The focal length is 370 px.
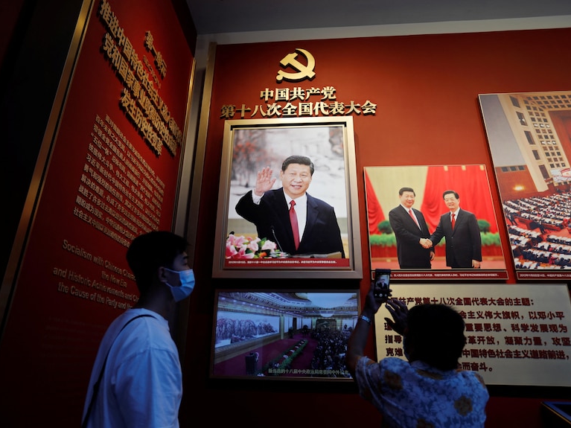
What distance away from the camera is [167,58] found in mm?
2750

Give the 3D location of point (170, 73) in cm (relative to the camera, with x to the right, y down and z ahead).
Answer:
(-85, -105, 280)

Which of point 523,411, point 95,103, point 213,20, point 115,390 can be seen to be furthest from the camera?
point 213,20

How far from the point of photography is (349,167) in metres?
2.71

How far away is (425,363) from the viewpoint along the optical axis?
47.8 inches

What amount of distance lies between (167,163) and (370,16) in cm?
226

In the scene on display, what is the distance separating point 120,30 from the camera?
205cm

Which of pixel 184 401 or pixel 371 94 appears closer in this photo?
pixel 184 401

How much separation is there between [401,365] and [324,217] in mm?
1470

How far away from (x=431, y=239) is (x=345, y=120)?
1100mm

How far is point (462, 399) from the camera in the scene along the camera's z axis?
1130 mm

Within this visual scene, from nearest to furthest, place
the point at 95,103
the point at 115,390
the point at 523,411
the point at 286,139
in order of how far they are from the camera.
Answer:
the point at 115,390 → the point at 95,103 → the point at 523,411 → the point at 286,139

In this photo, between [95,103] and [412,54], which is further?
[412,54]

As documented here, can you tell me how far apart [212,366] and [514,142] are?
2.66 metres

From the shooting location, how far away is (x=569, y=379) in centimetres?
214

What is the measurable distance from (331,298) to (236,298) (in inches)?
24.5

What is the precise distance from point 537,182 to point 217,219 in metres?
2.30

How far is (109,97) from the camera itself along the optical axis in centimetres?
192

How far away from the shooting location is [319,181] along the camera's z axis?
2.71 metres

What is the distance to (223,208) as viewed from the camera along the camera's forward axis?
8.73ft

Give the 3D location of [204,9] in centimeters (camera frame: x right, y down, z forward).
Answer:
(-72, -181, 332)

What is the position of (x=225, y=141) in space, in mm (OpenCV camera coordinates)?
(-455, -554, 2874)

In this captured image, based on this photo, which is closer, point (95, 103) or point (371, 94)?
point (95, 103)
